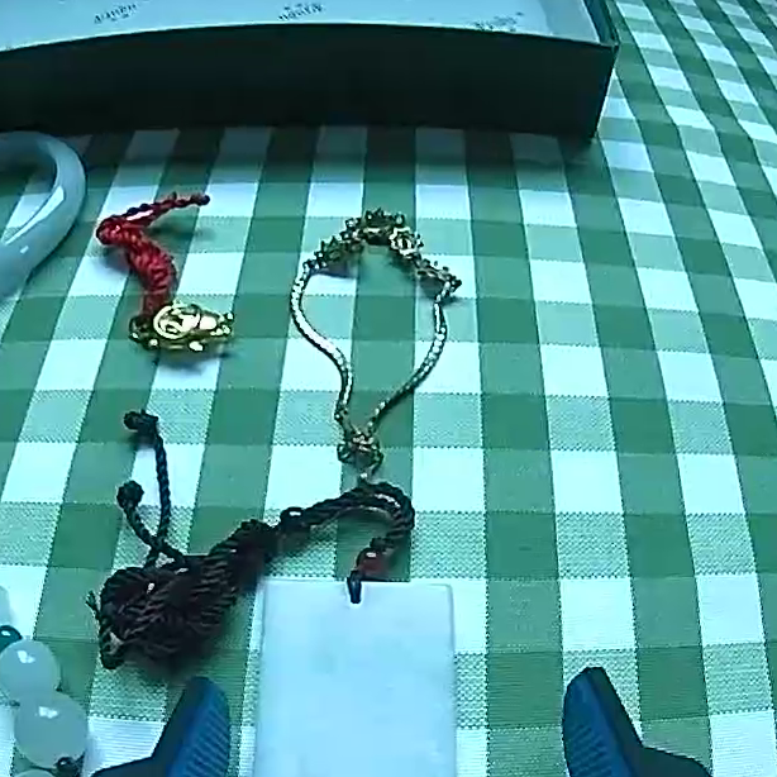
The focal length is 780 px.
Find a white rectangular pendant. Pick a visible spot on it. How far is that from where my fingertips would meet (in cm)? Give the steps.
Where the fingertips would meet: at (404, 719), depth ~ 12.9 cm
White rectangular pendant: at (357, 738), depth ~ 12.9 cm
Forward = object depth - fingertip depth = 12.9 - 12.9 = 0.0 cm
Right of the fingertips ~ -0.8 cm
Down from the fingertips ~ 0.3 cm
Straight-line distance = sqrt(forward**2 + right**2 + down**2) = sqrt(0.0**2 + (-0.8)**2 + 0.3**2) = 0.9 cm
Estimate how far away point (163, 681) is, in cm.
13.5
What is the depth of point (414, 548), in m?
0.150
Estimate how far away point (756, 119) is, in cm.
23.8
